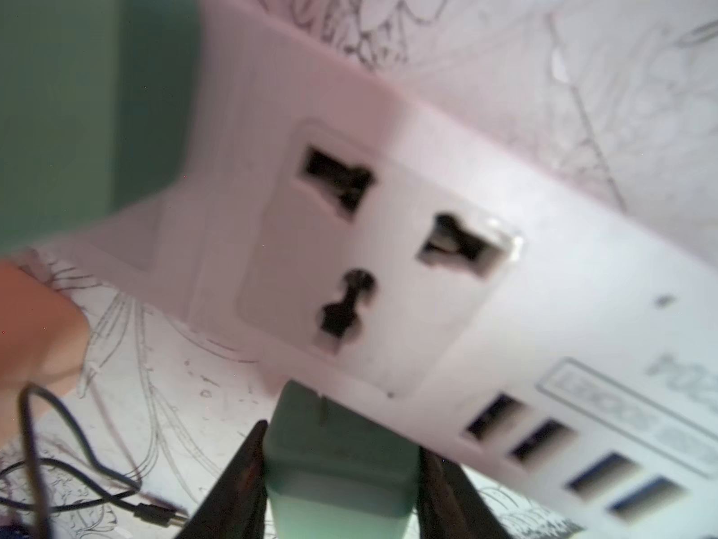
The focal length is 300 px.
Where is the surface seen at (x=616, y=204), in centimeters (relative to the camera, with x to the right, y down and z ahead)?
(5.6, -1.3, 6.9)

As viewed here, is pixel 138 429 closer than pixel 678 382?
No

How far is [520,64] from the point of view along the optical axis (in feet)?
0.201

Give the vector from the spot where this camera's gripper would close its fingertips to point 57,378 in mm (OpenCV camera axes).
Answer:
(-100, -14, 3)

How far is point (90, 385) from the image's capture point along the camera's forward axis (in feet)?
0.397

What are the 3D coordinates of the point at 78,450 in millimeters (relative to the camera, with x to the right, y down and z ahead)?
(-141, 85, 145)

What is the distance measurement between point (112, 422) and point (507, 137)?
0.181 m

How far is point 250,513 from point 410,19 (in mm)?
107

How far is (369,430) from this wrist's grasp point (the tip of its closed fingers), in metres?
0.020

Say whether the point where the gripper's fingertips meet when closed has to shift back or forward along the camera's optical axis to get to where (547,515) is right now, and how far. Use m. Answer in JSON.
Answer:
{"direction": "forward", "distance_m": 0.018}

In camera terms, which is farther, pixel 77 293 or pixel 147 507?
pixel 147 507

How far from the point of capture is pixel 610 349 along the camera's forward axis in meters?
0.051

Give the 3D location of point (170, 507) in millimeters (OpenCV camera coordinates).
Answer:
(-99, 116, 154)

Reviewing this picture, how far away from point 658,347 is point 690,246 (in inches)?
1.46

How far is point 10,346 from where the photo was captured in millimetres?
81

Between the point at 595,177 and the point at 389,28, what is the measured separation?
0.172 feet

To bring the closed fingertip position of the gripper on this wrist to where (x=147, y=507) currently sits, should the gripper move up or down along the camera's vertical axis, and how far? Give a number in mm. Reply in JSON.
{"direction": "down", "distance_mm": 66}

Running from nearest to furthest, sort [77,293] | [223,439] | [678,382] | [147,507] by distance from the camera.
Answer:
[678,382] → [77,293] → [223,439] → [147,507]

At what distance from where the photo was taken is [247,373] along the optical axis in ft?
0.346

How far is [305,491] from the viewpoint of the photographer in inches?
3.09

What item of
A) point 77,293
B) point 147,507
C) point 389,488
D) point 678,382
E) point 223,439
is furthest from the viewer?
point 147,507

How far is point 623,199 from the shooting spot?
6.9 cm

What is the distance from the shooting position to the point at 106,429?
13.3 cm

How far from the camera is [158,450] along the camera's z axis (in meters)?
0.134

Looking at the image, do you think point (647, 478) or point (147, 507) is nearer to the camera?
point (647, 478)

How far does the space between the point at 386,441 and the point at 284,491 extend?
0.099 ft
